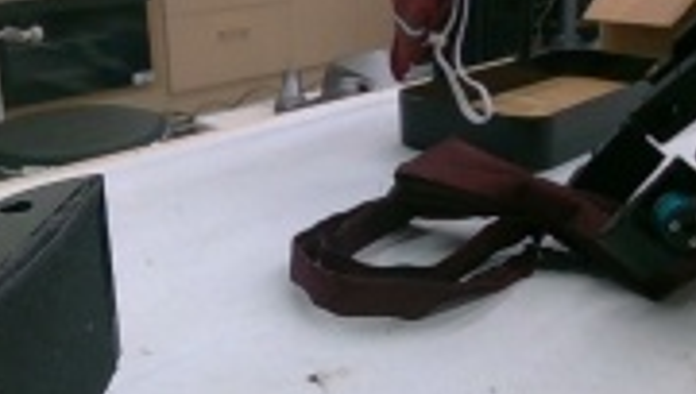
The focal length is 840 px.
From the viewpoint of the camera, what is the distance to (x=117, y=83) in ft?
9.594

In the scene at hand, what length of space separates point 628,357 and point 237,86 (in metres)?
3.073

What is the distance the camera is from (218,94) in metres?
3.197

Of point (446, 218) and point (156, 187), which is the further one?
point (156, 187)

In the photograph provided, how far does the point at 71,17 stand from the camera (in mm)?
2751

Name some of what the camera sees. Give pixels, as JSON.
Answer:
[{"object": "bow tie", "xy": [450, 218]}]

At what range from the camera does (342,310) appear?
0.290 m

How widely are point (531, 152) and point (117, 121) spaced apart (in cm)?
110.6

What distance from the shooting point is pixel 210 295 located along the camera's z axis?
307mm

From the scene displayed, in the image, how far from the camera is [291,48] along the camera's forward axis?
3375mm

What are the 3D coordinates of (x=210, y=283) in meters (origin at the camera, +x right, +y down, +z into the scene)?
(-0.051, 0.033, 0.316)

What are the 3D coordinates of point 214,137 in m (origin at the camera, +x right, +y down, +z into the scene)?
(-0.080, -0.036, 0.503)

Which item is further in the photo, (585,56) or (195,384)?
(585,56)

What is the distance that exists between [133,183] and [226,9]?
281.6 cm

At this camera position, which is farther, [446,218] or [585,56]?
[585,56]

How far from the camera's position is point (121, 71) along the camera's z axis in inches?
115.18

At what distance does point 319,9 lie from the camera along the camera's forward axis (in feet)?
11.225

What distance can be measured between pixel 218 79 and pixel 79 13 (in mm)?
592
